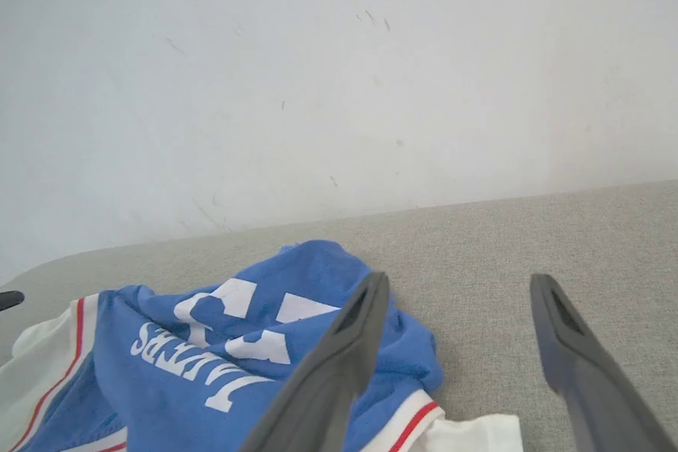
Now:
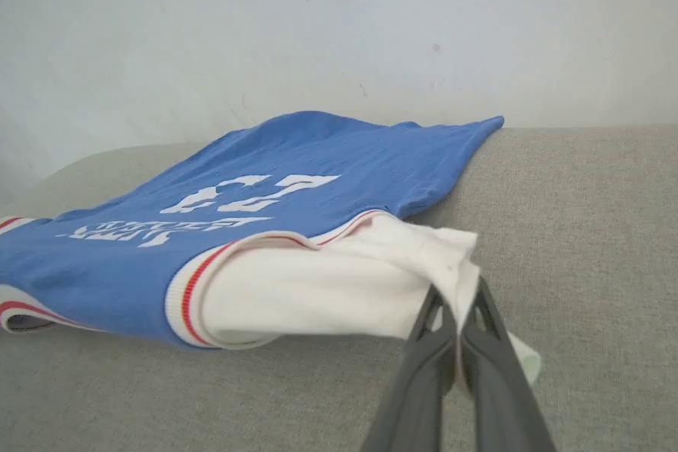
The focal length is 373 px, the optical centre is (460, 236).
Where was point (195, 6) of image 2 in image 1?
[171, 116]
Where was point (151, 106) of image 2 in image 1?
[111, 211]
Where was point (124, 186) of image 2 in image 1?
[97, 286]
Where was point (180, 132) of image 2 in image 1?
[139, 234]
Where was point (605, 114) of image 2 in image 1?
[547, 185]
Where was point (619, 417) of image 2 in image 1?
hidden
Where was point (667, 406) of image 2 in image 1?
[648, 392]
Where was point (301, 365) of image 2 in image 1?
hidden
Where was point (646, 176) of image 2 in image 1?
[592, 226]
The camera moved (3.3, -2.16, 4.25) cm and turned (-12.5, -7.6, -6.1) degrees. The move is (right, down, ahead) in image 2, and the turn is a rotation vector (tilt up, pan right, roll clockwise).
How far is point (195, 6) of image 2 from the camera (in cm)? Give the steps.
Match in image 1: (171, 116)
Lens distortion: too large to triangulate
Estimated depth ≈ 49.6 cm
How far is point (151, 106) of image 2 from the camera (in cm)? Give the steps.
Match in image 1: (111, 211)
Lens distortion: too large to triangulate
Estimated depth ≈ 66.0 cm
